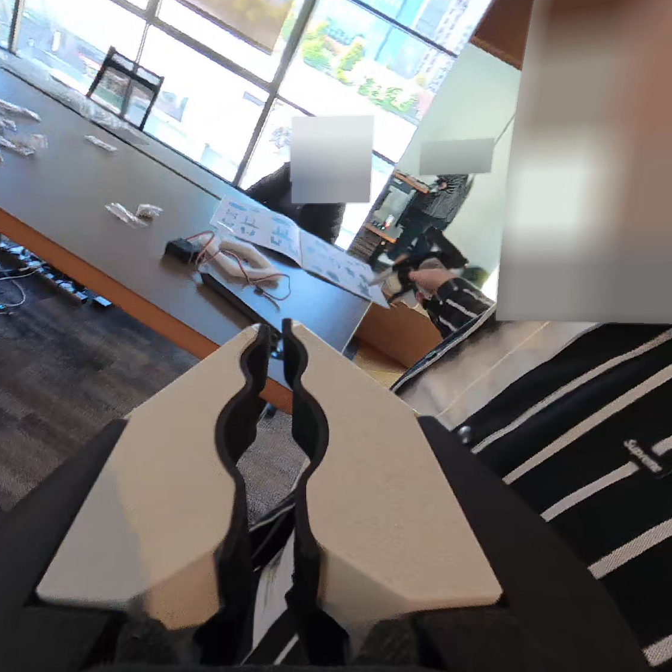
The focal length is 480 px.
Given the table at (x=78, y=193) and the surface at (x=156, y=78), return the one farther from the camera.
surface at (x=156, y=78)

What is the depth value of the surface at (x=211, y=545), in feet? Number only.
0.2

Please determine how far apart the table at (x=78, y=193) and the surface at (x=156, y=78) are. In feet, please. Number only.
9.4

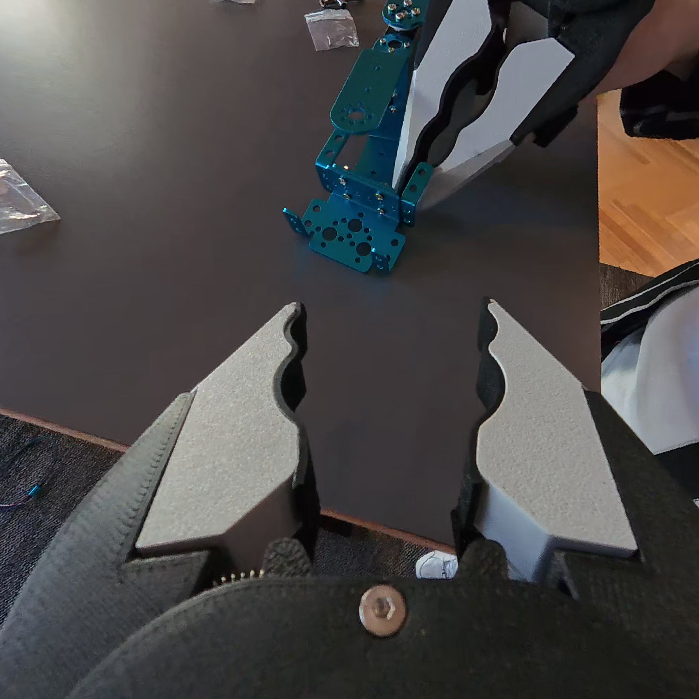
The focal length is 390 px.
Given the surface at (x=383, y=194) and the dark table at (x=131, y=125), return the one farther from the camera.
dark table at (x=131, y=125)

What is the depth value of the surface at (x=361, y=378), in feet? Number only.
0.6

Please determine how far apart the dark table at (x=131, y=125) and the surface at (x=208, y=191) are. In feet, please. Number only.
0.3

